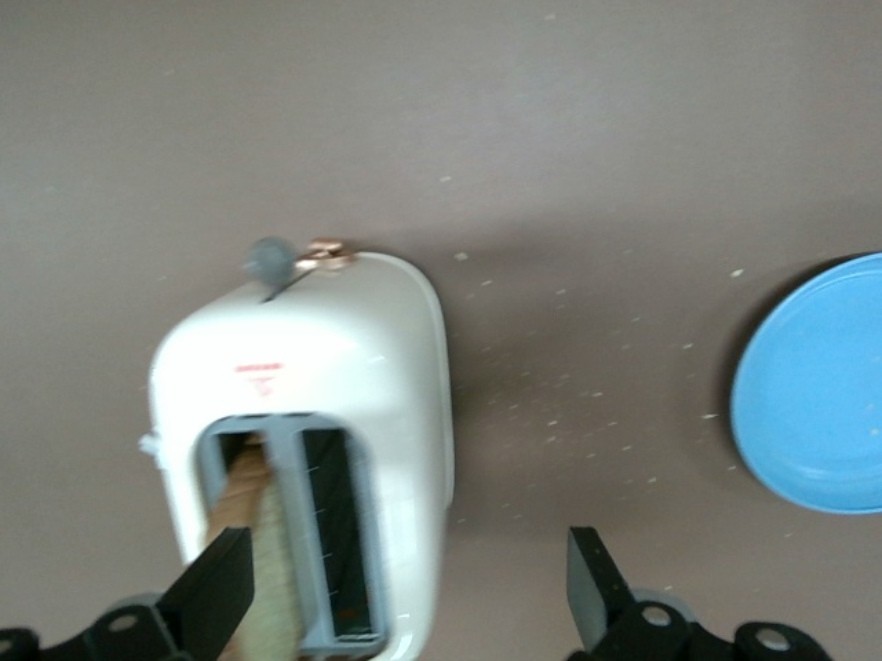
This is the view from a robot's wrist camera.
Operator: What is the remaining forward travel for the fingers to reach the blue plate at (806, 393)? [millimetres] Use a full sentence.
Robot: The axial distance from the jaws to the blue plate at (806, 393) is 231 mm.
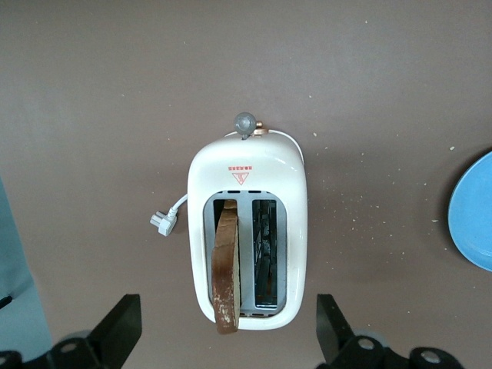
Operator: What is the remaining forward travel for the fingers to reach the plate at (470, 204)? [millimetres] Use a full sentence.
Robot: The axial distance from the jaws to the plate at (470, 204) is 269 mm.
